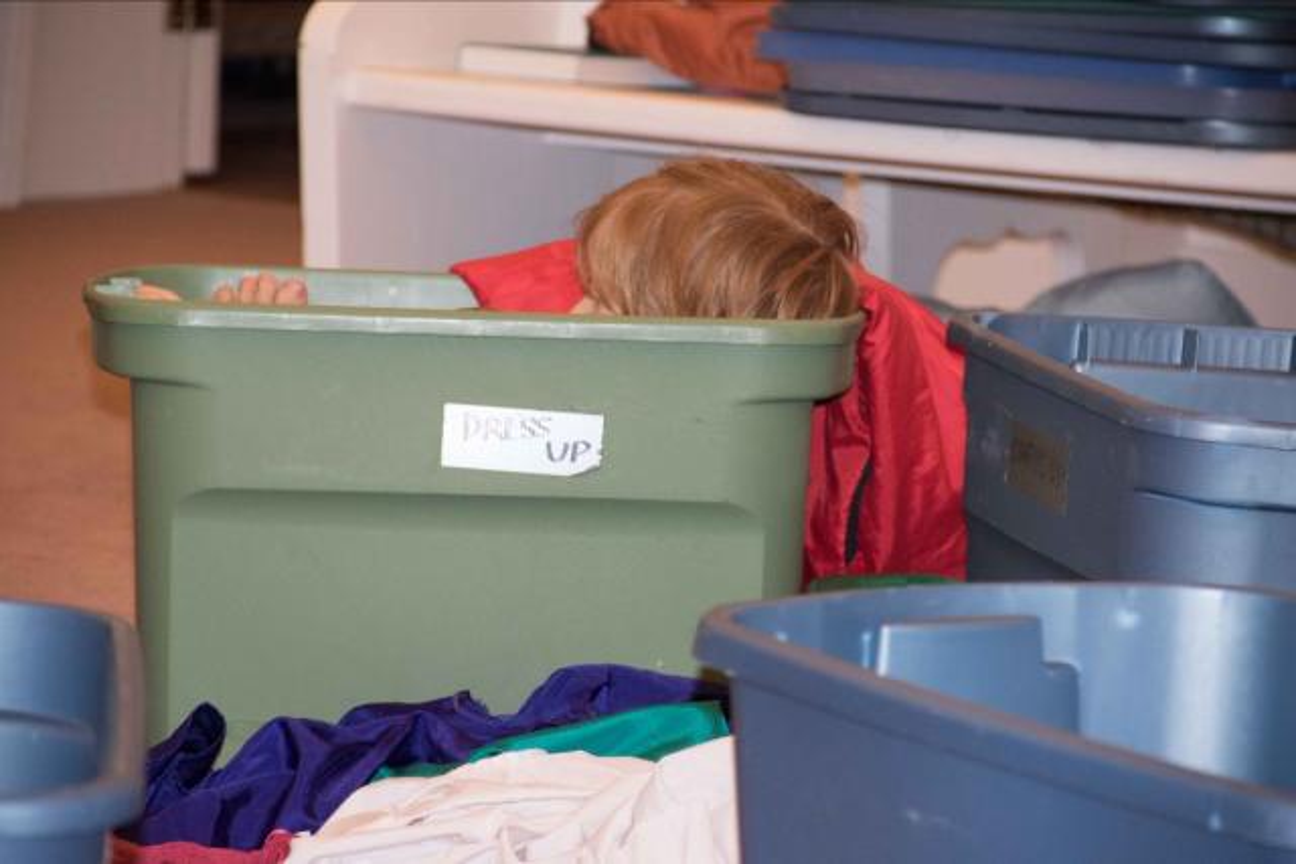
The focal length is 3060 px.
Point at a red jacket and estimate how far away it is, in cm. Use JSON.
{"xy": [853, 432], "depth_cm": 250.3}
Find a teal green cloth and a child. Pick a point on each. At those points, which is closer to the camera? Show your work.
Teal green cloth: at (602, 739), depth: about 211.9 cm
Child: at (766, 274), depth: about 234.6 cm
Compare the depths: 211.9 < 234.6
Answer: teal green cloth
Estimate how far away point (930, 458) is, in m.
2.499
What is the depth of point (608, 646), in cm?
227.4
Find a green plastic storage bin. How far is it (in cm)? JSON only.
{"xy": [420, 541], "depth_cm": 223.5}
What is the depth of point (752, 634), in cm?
160.7
